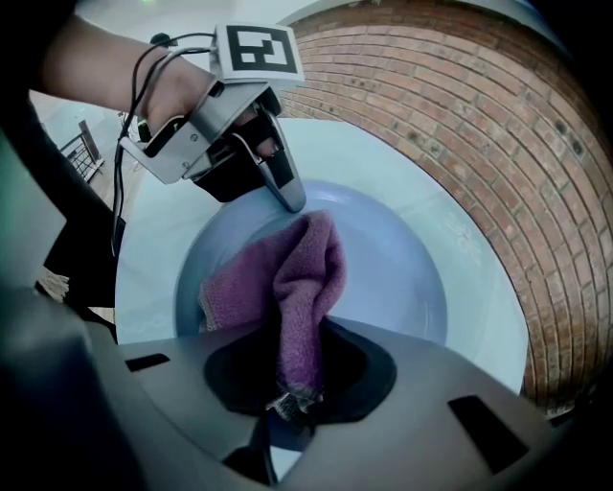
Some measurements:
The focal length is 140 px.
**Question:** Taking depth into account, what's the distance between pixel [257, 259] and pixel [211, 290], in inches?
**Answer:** Close to 1.7 inches.

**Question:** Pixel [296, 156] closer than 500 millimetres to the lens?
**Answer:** yes

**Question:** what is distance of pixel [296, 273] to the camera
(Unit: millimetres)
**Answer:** I'd estimate 97 millimetres.

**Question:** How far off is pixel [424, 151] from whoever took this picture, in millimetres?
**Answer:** Roughly 374 millimetres.

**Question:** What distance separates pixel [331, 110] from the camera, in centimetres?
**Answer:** 63.9 centimetres from the camera.

